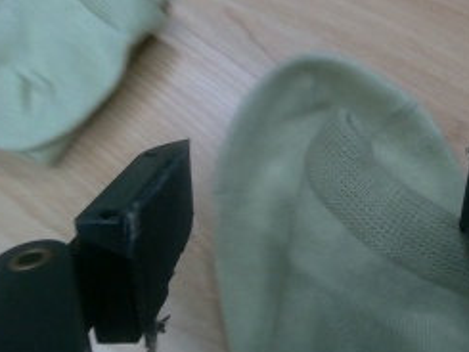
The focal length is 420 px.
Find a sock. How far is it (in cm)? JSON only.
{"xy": [364, 299], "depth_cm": 9.1}
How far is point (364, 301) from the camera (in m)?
0.090
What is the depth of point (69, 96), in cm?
13.1
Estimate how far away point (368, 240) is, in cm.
9.5
